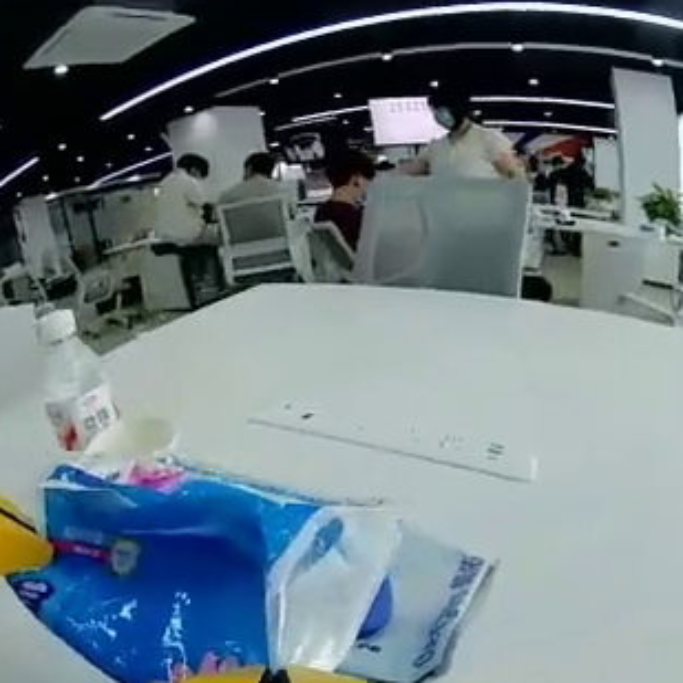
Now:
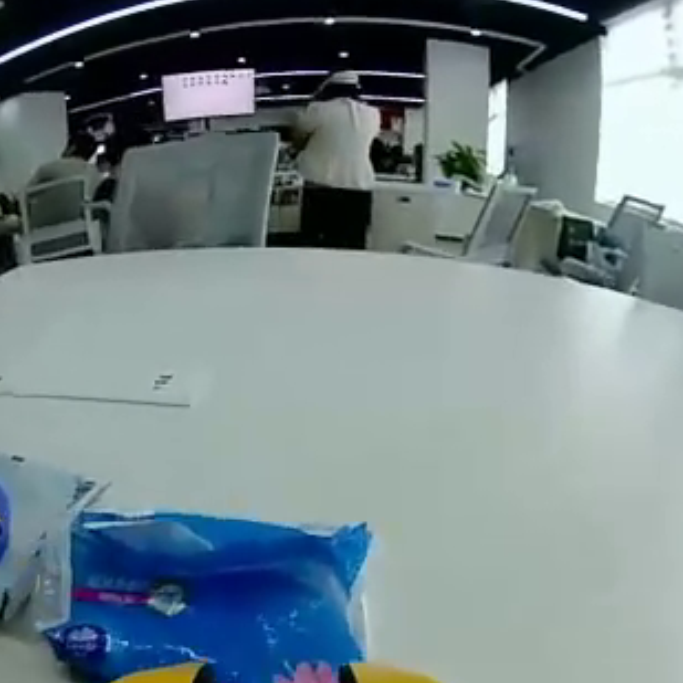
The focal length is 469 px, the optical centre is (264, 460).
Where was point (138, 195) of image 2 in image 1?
[384, 228]
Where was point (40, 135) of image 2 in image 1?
[240, 149]
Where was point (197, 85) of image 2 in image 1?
[404, 110]
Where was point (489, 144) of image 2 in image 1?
[682, 183]
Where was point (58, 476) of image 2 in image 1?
[431, 547]
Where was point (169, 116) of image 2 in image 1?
[378, 140]
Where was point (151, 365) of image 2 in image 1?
[472, 430]
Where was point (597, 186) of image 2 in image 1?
out of view
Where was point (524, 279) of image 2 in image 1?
out of view
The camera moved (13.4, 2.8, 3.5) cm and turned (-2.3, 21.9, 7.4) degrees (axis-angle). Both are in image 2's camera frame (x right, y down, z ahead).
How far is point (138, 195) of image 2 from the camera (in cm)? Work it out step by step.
Same point in image 1: (384, 228)
Lens distortion: too large to triangulate
Depth by eye ≈ 101.4 cm
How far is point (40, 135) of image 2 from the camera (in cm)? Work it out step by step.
Same point in image 1: (240, 149)
Lens distortion: too large to triangulate
Depth by eye ≈ 398.7 cm
